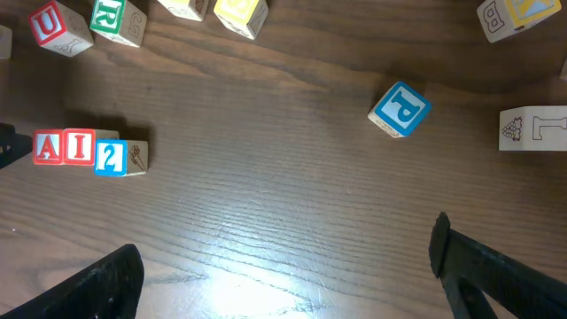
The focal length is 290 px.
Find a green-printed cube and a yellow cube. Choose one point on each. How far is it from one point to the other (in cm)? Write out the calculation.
Green-printed cube: pixel (119, 20), depth ≈ 23.3 cm
Yellow cube: pixel (241, 13), depth ≈ 21.9 cm
Difference across the image ≈ 10.2 cm
Depth difference = 23.3 - 21.9 = 1.4 cm
Total distance = √(difference across the image² + depth difference²) = √(10.2² + 1.4²) = 10.3 cm
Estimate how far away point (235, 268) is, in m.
0.257
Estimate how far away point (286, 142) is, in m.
0.247
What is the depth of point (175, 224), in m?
0.263
